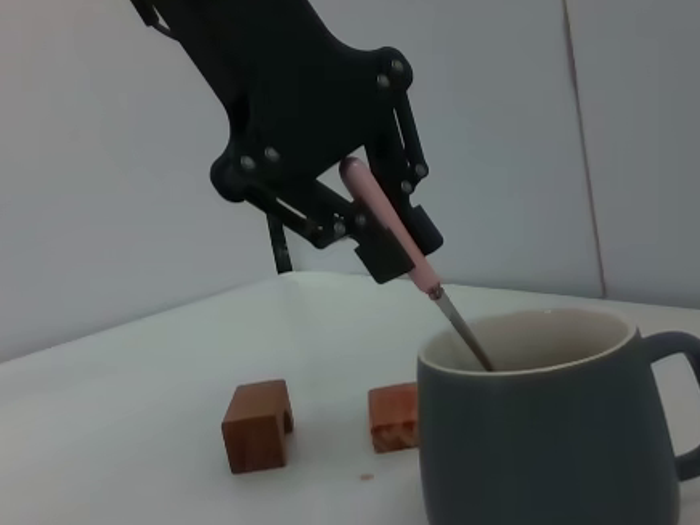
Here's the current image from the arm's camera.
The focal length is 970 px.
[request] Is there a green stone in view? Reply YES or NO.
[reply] NO.
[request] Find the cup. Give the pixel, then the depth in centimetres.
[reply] <551, 482>, 33.6 centimetres
